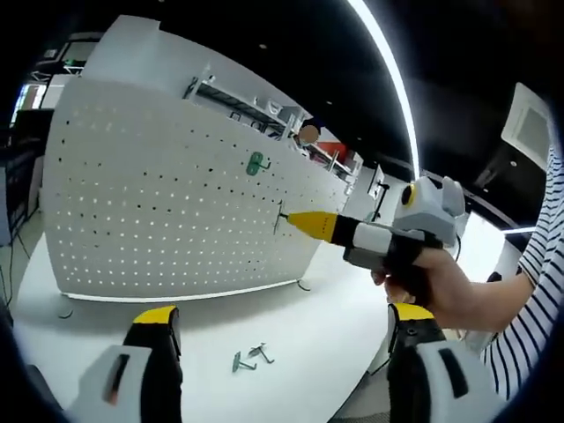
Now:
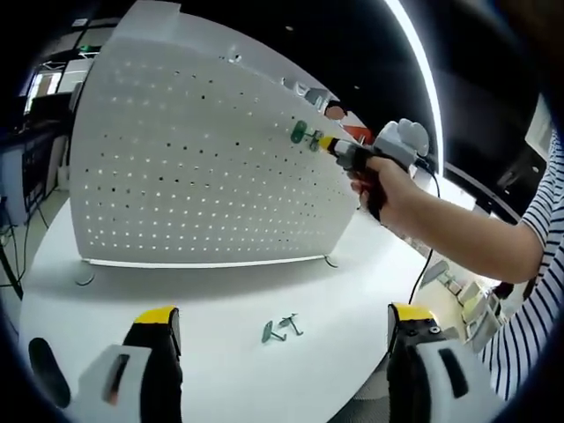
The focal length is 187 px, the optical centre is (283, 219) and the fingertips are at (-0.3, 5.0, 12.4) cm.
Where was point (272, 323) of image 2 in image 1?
[241, 354]
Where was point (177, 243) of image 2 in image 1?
[145, 279]
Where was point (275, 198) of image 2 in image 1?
[249, 222]
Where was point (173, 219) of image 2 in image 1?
[140, 256]
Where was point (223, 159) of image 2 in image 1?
[195, 186]
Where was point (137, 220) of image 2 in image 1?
[107, 258]
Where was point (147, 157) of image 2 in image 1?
[119, 188]
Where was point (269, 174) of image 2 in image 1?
[242, 198]
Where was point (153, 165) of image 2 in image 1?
[126, 196]
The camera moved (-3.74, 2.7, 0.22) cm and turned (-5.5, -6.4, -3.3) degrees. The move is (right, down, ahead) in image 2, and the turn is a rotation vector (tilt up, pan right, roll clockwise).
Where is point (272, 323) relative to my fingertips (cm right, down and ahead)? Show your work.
Match in image 1: (241, 354)
Lens distortion: too large to triangulate
Depth by eye ≈ 30.6 cm
Right of the camera ≈ -1.9 cm
Down from the camera ≈ 19.2 cm
Offset = (right, down, depth) - fingertips = (-1.9, 19.2, 30.6) - (-0.3, 5.0, 12.4) = (-1.6, 14.2, 18.2) cm
Between the fingers? no
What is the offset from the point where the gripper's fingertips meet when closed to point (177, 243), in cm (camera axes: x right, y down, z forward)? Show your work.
Match in image 1: (145, 279)
Lens distortion: too large to triangulate
Depth by eye ≈ 29.8 cm
Right of the camera ≈ -19.2 cm
Down from the camera ≈ 4.3 cm
Offset = (right, down, depth) - fingertips = (-19.2, 4.3, 29.8) - (-0.3, 5.0, 12.4) = (-18.9, -0.7, 17.4) cm
Between the fingers? no
